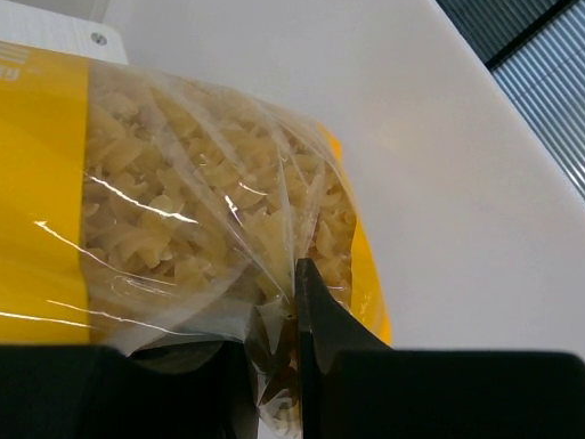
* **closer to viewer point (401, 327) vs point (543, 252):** Point (543, 252).
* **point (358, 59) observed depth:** 27.4 cm.
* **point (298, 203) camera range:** 14.9 cm.
